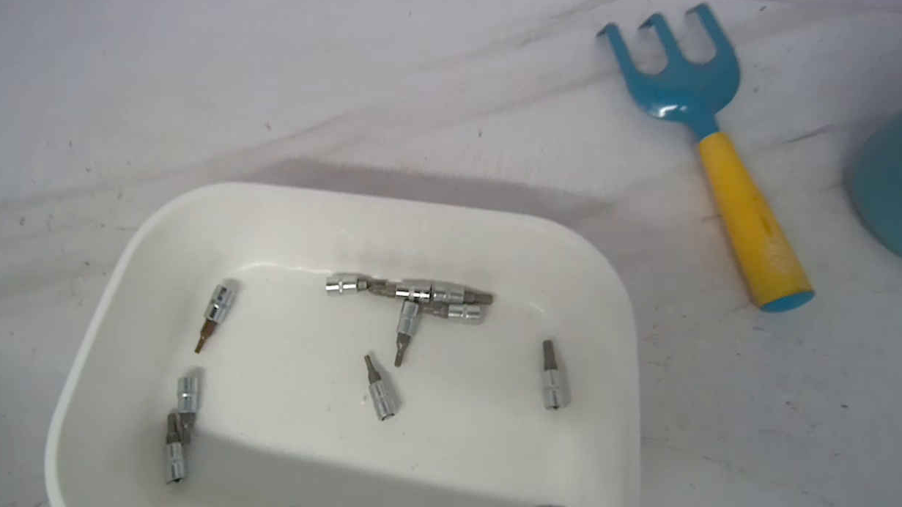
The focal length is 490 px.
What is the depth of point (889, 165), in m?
0.265
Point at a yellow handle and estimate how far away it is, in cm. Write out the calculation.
Position in the image: (772, 271)
Edges: (704, 138), (790, 309)
Size in the image = √((790 - 704)² + (309 - 138)²) = 191 px
Physical size ≈ 10.2 cm
Depth = focal length × physical size / size in the image = 490 × 10.2 / 191 = 26.2 cm
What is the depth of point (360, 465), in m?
0.257
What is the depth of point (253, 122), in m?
0.360
